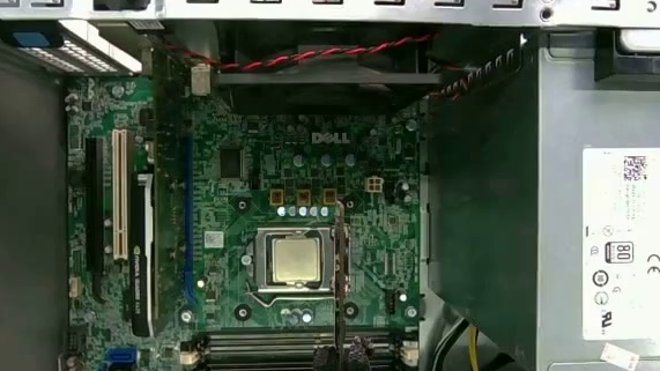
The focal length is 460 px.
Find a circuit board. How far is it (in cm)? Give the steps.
Location: (235, 197)
Edges: (69, 246), (419, 247)
Span in the image = √((419 - 69)² + (247 - 246)²) = 350 px
True span ≈ 24.3 cm
Distance from the camera = focal length · true span / span in the image = 460 · 24.3 / 350 = 31.9 cm
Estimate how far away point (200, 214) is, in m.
0.318
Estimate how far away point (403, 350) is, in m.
0.317
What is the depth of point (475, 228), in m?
0.248
